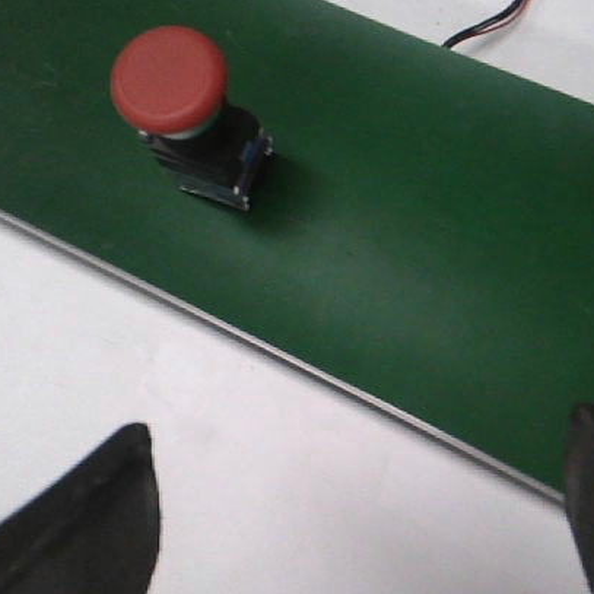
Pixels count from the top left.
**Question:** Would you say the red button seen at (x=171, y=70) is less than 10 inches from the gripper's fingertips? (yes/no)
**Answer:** yes

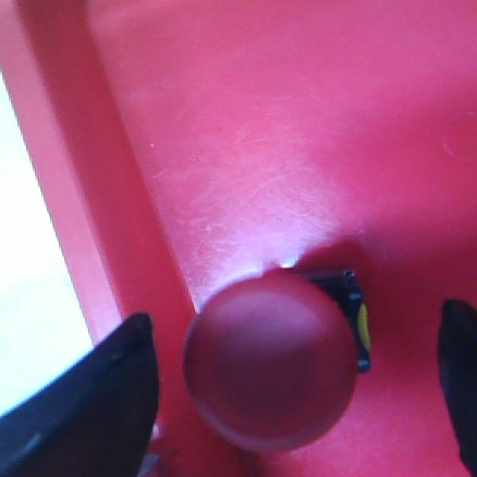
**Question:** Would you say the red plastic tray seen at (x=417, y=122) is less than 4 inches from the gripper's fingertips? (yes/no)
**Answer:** yes

